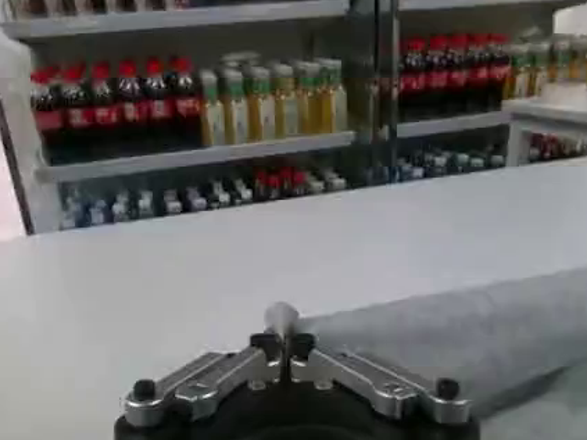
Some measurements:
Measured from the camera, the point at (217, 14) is 118 cm away.
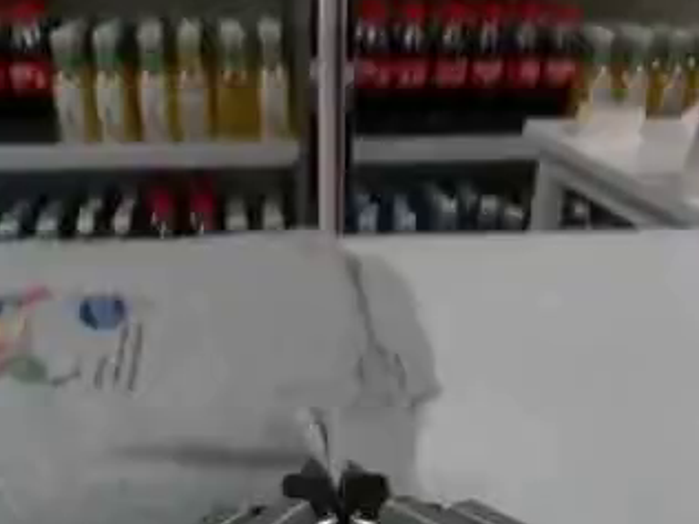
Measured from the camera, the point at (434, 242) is 66 cm away.
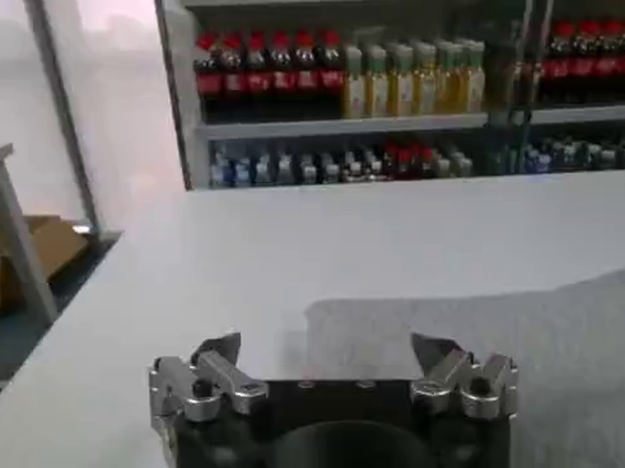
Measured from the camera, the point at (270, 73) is 122 cm away.
